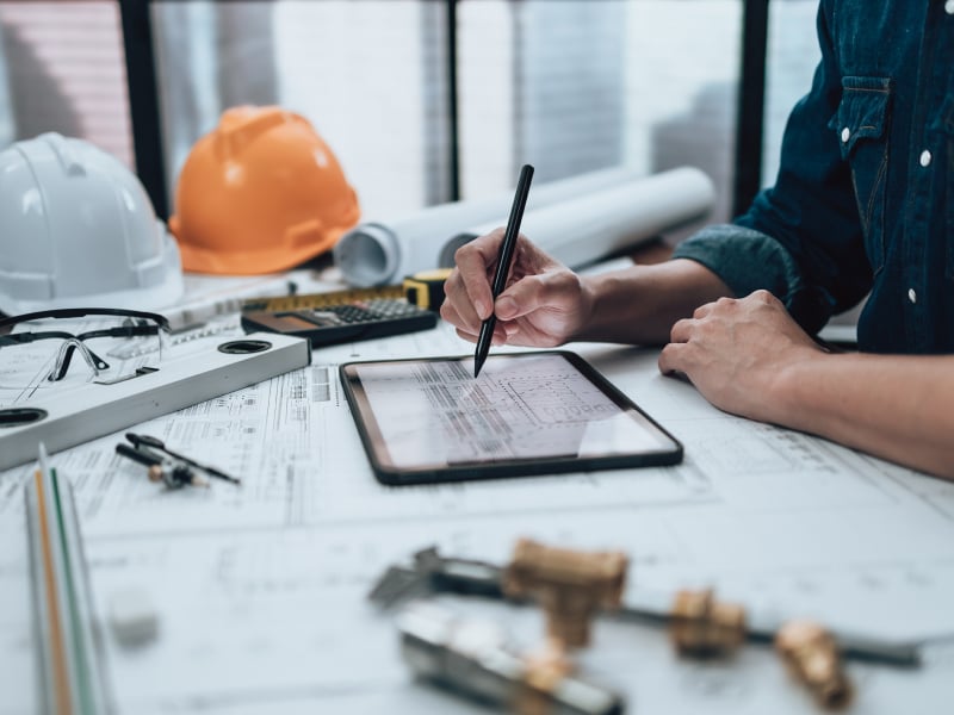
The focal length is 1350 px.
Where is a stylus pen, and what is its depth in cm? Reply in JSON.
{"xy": [502, 265], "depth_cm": 95.3}
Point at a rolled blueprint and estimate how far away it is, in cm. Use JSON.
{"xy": [458, 217], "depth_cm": 134.4}
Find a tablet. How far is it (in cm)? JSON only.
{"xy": [497, 417], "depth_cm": 87.0}
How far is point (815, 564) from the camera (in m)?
0.720
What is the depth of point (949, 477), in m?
0.792
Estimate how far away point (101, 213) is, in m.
1.181
